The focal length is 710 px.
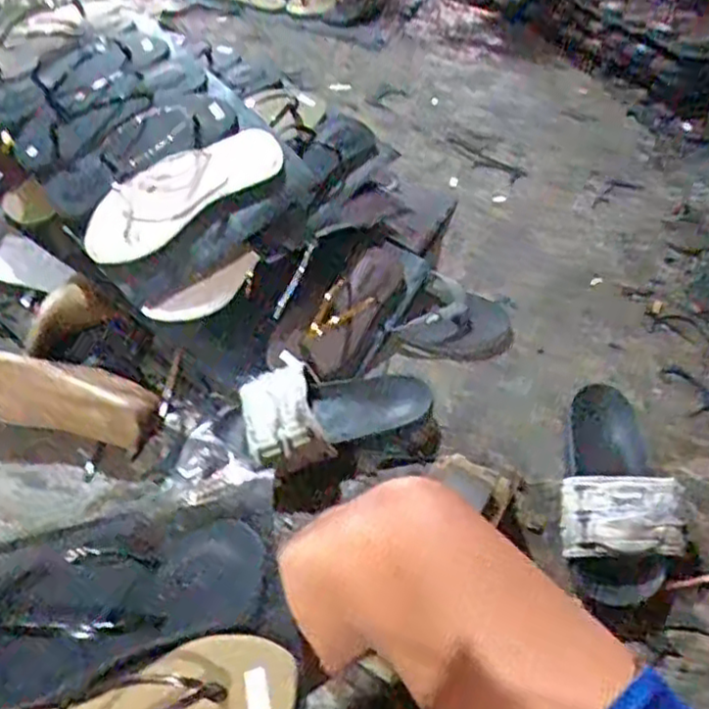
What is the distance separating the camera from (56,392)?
0.757 m

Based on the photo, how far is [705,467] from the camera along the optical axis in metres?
0.800

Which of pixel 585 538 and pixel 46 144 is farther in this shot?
pixel 46 144

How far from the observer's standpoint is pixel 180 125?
33.75 inches

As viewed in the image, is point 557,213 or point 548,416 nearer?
point 548,416

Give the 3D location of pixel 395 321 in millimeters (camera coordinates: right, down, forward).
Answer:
(52, -42, 902)

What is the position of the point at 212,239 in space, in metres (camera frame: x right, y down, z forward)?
(-0.172, -0.139, 0.856)

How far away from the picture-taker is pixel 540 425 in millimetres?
826

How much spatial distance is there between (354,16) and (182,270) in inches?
45.34

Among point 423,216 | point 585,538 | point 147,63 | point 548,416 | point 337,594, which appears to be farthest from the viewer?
point 423,216

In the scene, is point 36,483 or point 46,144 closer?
point 36,483

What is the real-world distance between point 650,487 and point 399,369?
30.8cm

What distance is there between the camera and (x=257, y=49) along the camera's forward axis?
4.715 ft

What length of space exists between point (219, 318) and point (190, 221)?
120mm

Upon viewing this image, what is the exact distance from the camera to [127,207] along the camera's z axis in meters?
0.808

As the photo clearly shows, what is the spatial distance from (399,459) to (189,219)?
14.79 inches

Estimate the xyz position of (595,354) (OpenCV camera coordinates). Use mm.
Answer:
(311, 1, 913)

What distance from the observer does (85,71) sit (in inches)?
38.96

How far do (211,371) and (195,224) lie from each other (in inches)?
6.99

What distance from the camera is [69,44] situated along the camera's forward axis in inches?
38.40

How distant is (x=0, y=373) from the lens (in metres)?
0.760

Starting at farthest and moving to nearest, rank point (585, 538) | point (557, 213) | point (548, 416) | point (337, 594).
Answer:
1. point (557, 213)
2. point (548, 416)
3. point (585, 538)
4. point (337, 594)

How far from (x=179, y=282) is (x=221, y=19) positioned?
0.861m
